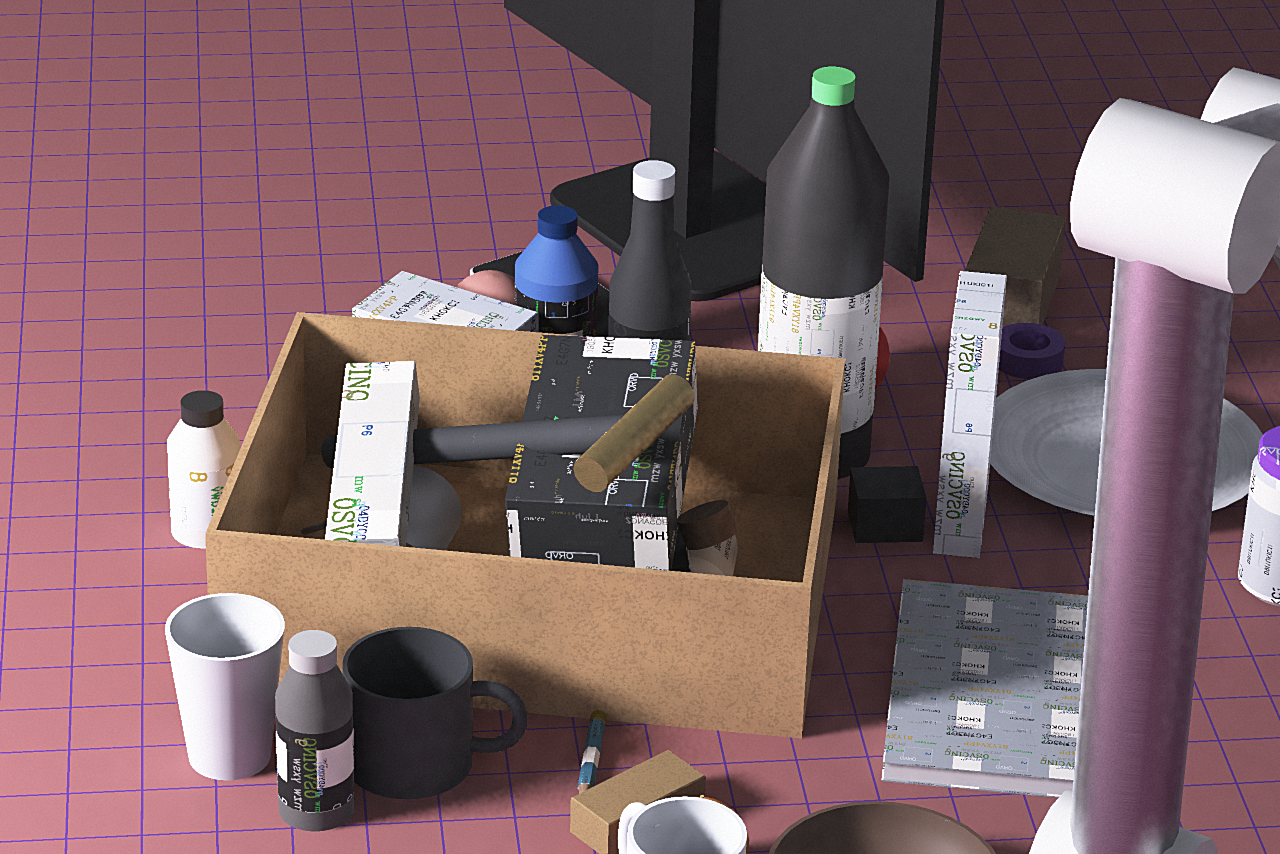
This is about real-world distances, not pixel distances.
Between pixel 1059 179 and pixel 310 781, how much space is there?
1090 mm

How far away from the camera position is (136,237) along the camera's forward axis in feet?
9.90

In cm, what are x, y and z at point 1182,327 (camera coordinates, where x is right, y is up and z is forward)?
(27.9, 5.1, 189.3)

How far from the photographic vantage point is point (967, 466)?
2602 millimetres

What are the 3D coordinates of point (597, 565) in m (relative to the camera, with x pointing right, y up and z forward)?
(-0.028, -0.090, 2.402)

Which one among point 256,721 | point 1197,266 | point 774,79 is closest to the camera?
point 1197,266

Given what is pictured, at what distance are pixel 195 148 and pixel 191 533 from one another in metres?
0.62

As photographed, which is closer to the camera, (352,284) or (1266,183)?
(1266,183)

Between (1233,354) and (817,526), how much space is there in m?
0.58

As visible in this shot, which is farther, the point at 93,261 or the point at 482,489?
the point at 93,261

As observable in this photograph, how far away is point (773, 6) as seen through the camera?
286.6 cm

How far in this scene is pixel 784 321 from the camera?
104.85 inches

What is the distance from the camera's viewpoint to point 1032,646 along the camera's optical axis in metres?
2.52

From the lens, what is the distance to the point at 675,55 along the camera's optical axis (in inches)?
116.32

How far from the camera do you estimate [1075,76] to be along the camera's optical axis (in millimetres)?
3323

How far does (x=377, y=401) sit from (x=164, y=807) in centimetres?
35.6

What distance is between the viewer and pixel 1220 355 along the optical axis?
191.7 centimetres
